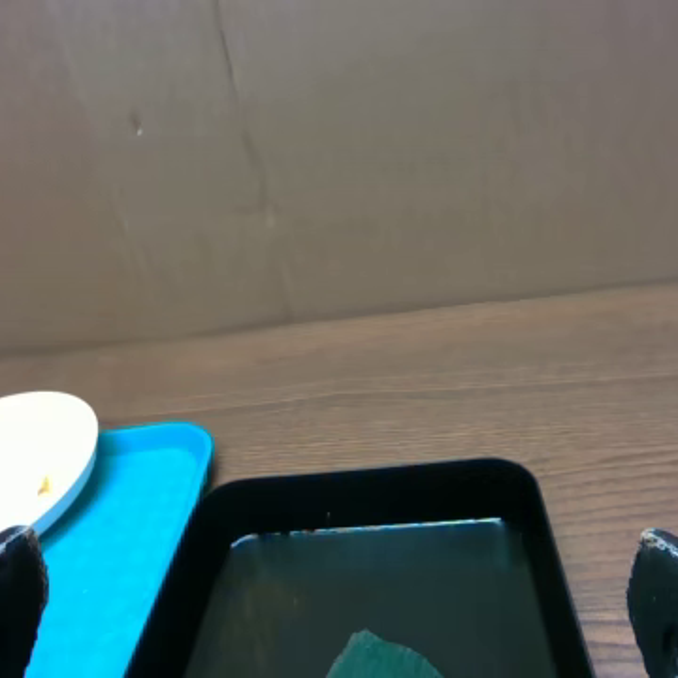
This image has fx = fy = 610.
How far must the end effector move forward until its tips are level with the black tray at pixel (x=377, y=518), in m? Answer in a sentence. The approach depth from the fingertips to the black tray at pixel (x=377, y=518) is about 0.21 meters.
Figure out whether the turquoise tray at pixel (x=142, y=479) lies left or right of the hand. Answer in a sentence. Horizontally, the turquoise tray at pixel (x=142, y=479) is offset from the gripper to the left.
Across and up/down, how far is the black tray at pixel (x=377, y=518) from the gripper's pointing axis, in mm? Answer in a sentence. To line the gripper up with the black tray at pixel (x=377, y=518) in its own frame, it should move 24 millimeters to the right and 172 millimeters down.
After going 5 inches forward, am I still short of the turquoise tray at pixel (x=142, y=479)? yes
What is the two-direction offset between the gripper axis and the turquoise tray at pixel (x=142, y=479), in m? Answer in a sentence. To line the gripper up with the turquoise tray at pixel (x=142, y=479) in its own frame, it should move 0.14 meters to the left and 0.21 meters down.
